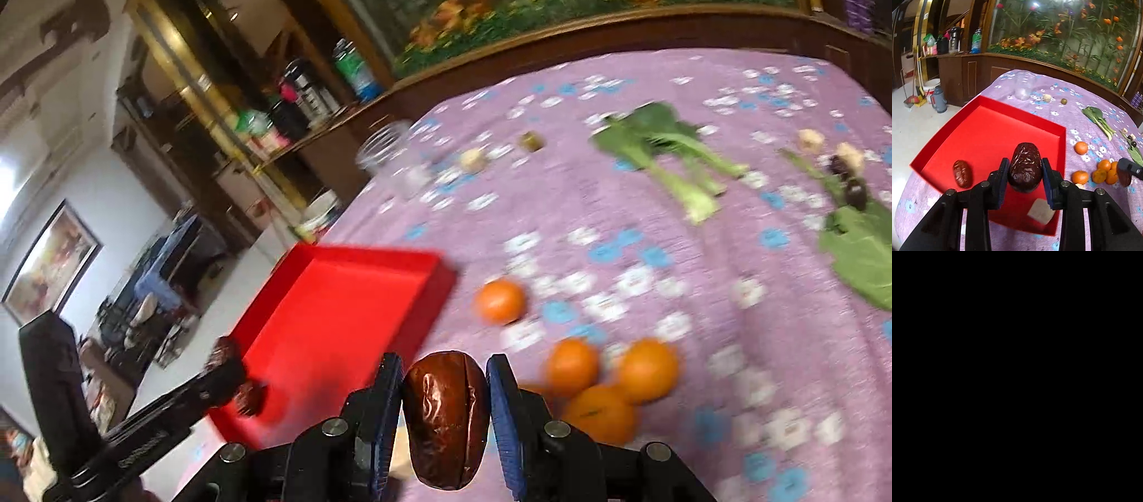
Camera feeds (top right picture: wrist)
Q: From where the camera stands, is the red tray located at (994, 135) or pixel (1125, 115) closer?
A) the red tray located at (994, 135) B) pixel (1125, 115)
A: A
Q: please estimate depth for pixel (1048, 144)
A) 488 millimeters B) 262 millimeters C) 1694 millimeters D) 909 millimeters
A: B
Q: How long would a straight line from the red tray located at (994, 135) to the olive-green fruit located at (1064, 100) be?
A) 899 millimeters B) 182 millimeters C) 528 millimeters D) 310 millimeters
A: D
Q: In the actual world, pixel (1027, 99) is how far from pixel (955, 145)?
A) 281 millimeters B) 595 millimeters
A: A
